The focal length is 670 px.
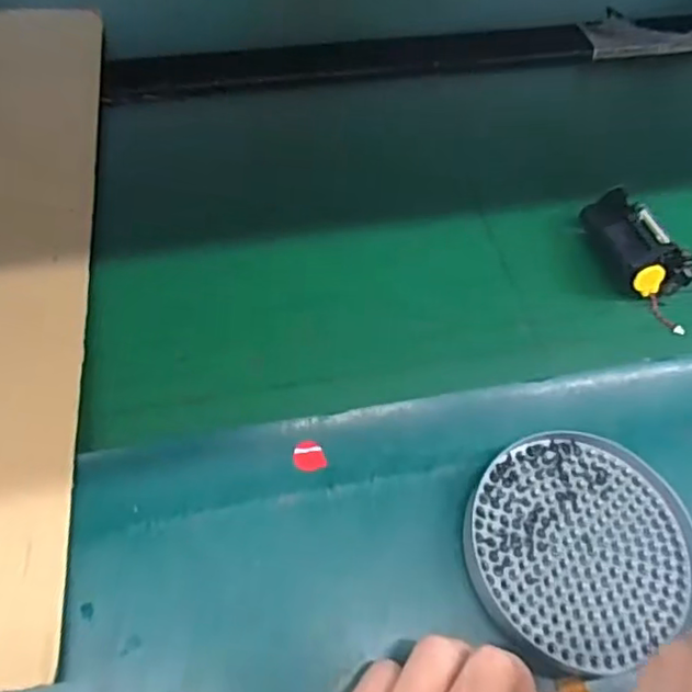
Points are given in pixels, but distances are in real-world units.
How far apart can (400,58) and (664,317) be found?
0.338m

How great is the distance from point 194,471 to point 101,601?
0.076m

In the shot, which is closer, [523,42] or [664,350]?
[664,350]

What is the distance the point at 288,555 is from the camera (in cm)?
35.7

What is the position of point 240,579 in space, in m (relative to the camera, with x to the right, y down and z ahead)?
(-0.054, 0.117, 0.348)

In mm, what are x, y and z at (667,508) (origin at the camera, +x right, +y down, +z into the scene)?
(168, 84, 373)

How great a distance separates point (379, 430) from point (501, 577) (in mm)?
96

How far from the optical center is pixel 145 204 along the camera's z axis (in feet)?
1.589

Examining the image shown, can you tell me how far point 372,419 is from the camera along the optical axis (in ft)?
1.276

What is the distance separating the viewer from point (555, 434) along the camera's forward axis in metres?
0.389

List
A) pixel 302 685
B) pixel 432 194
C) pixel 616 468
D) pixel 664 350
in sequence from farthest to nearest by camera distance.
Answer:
pixel 432 194 → pixel 664 350 → pixel 616 468 → pixel 302 685

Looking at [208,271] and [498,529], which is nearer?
[498,529]

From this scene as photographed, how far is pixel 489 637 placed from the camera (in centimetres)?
34.8

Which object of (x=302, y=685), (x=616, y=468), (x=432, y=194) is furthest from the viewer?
(x=432, y=194)

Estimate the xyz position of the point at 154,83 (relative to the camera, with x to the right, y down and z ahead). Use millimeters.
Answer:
(-160, -218, 534)

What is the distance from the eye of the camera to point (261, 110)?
0.579 meters

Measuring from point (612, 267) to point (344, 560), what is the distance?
271 millimetres

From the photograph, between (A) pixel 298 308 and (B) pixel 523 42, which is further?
(B) pixel 523 42

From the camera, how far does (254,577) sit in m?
0.350

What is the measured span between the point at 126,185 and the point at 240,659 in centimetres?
32.7

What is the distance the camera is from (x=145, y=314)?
1.396ft

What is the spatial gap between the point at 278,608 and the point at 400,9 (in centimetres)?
58.5

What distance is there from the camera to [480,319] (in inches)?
17.95
